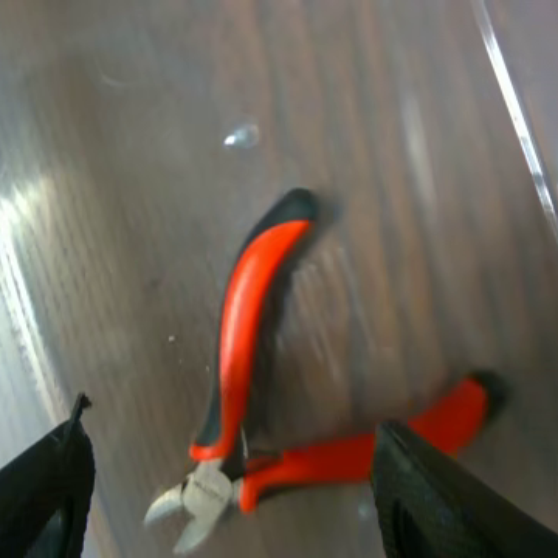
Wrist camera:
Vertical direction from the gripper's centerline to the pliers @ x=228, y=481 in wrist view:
Down
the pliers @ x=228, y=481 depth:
5.9 inches
